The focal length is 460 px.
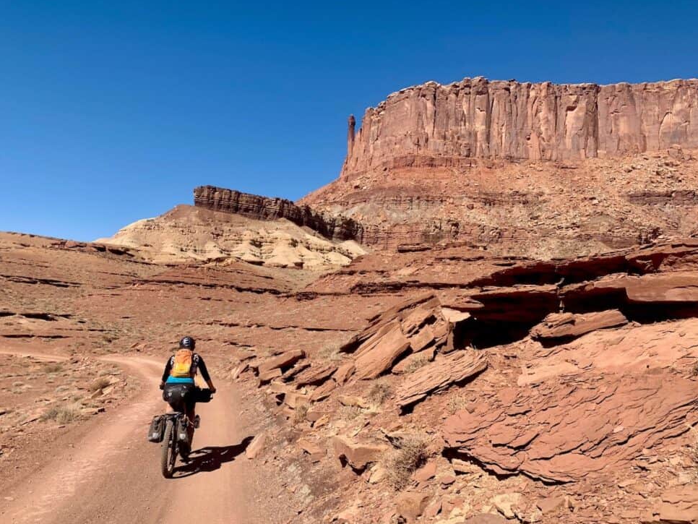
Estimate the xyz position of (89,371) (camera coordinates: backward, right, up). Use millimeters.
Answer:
(-18039, -10189, -4290)

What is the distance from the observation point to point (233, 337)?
2881 cm

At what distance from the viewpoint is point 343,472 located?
19.4 feet

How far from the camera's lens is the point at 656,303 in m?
5.88

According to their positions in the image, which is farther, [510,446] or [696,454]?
[510,446]

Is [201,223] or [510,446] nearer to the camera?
[510,446]

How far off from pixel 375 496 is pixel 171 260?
63.6 metres

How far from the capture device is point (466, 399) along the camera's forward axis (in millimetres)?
6084

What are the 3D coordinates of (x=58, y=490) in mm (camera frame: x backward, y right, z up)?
(-5955, -3756, -2960)

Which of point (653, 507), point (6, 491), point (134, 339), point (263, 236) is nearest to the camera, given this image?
point (653, 507)

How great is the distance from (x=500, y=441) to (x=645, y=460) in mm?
1286

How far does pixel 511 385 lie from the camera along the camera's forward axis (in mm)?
5836

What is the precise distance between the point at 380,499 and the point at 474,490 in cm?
110

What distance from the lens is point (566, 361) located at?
5817 millimetres

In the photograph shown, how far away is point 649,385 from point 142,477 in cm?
651

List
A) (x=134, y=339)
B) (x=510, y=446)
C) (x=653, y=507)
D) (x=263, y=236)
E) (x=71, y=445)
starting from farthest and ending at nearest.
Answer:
(x=263, y=236), (x=134, y=339), (x=71, y=445), (x=510, y=446), (x=653, y=507)

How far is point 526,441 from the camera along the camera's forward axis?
4332mm

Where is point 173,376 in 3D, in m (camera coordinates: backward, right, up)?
(-7.06, -2.70, -1.77)

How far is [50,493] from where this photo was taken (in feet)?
19.2

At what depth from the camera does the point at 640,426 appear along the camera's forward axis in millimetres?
3845

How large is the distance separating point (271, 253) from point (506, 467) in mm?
68055

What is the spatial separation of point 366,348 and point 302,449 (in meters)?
4.36

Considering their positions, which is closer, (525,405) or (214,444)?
(525,405)
